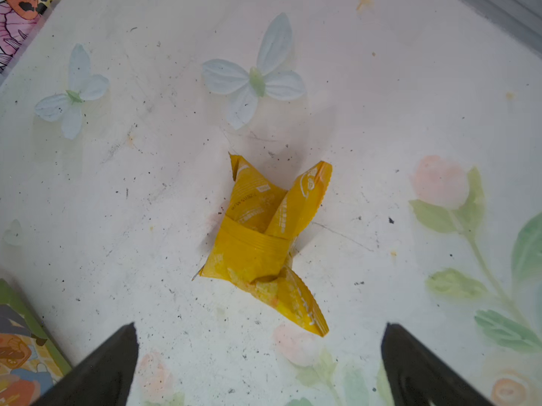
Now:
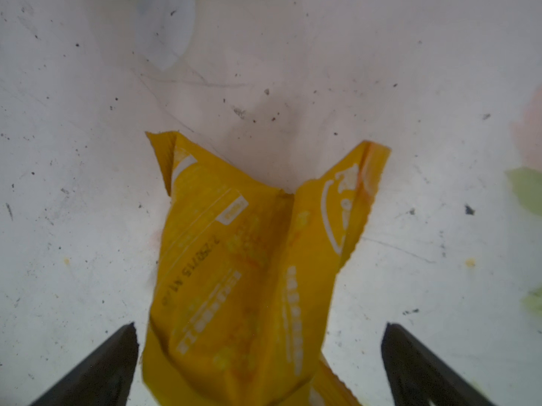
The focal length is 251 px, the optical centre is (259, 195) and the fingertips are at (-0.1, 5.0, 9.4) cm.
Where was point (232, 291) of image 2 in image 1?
[258, 214]
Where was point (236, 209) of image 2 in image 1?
[265, 188]
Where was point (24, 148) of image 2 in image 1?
[149, 158]
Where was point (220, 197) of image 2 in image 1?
[258, 181]
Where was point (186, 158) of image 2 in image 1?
[244, 165]
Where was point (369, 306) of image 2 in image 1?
[334, 277]
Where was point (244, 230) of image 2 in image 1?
[267, 197]
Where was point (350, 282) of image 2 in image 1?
[323, 259]
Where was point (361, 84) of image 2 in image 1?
[334, 147]
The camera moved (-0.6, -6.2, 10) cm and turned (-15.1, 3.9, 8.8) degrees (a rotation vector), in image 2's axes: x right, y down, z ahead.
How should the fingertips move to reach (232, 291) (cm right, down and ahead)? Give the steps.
In image 1: (258, 214)
Lens distortion: small
Corrected for the turn = (258, 214) rotated by (15.1, -3.9, -8.8) degrees = (239, 149)
Shift in y = 149 − 291 = -142 px
Pixels from centre = 149 − 195 = -46 px
Depth = (focal length × move down − pixels from centre × move ahead) ÷ shift = (251 × (-6.2) − (-46) × 10) ÷ (-142) = (-1556.2 − (-460)) ÷ (-142) = -1096.2 ÷ (-142) = 7.7 cm
Right of the camera ≈ -0.8 cm
Down from the camera ≈ 2.8 cm
Offset = (right, down, depth) − fingertips = (-0.8, 2.8, 7.7) − (-0.1, 5.0, 9.4) = (-0.7, -2.2, -1.7) cm
Would closing now pinch that exact spot? no
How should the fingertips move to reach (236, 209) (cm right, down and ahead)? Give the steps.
In image 1: (265, 188)
Lens distortion: small
Corrected for the turn = (265, 188) rotated by (15.1, -3.9, -8.8) degrees = (241, 120)
Shift in y = 120 − 209 = -89 px
Pixels from centre = 120 − 195 = -75 px
Depth = (focal length × move down − pixels from centre × move ahead) ÷ shift = (251 × (-6.2) − (-75) × 10) ÷ (-89) = (-1556.2 − (-750)) ÷ (-89) = -806.2 ÷ (-89) = 9.1 cm
Right of the camera = (x − centre x) × depth ÷ focal length = (236 − 259) × 9.1 ÷ 251 = -0.8 cm
Down from the camera = (y − centre y) × depth ÷ focal length = (209 − 195) × 9.1 ÷ 251 = 0.5 cm
Offset = (right, down, depth) − fingertips = (-0.8, 0.5, 9.1) − (-0.1, 5.0, 9.4) = (-0.7, -4.5, -0.3) cm
Would closing now pinch that exact spot? no
